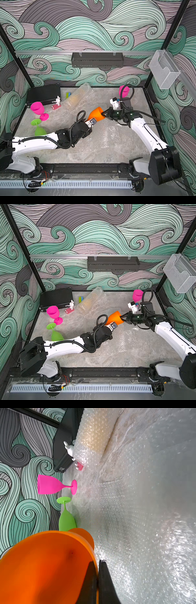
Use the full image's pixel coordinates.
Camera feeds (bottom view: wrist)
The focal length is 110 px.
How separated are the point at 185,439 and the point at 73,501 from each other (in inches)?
17.92

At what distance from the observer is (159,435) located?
0.236 m

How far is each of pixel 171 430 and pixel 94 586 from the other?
28.0 centimetres

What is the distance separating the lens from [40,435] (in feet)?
2.244

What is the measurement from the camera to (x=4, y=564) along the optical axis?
0.294 ft

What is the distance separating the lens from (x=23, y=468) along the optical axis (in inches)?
25.42

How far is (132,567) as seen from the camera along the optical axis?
27.4 centimetres

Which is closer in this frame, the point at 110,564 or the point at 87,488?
the point at 110,564

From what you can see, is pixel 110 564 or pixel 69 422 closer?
pixel 110 564

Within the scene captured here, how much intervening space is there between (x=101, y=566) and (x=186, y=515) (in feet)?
0.624

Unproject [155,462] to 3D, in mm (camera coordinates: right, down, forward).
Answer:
(124, -87, 239)

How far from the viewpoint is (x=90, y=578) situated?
7.3 cm

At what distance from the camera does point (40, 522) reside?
0.729m

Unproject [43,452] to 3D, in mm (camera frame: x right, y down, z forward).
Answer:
(-354, -323, 706)

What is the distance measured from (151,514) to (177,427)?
0.163 m

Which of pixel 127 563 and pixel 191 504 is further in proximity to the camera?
pixel 127 563

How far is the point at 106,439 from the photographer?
0.345 meters

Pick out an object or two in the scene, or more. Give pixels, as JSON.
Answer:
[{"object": "cup", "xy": [41, 569]}]
